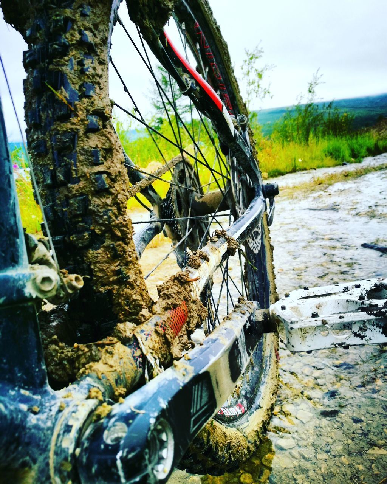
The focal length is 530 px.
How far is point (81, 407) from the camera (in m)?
0.37
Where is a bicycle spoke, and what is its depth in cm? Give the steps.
Pixel: (171, 105)
Edges: (117, 18), (220, 190)
Apparent size = sqrt((220 - 117)**2 + (190 - 18)**2) = 200 px
Real size ~ 23.0 cm
Depth = focal length * real size / apparent size = 530 * 23.0 / 200 = 61.0 cm
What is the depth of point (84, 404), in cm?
37.5
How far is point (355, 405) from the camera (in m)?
0.71
